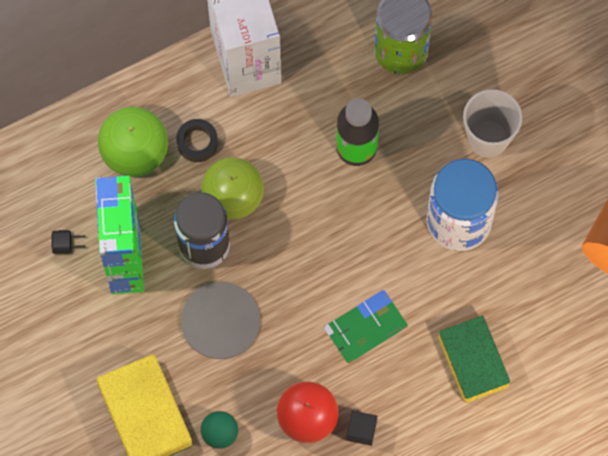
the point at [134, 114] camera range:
302 centimetres
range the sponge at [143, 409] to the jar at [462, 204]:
44 centimetres
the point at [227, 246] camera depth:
302 centimetres
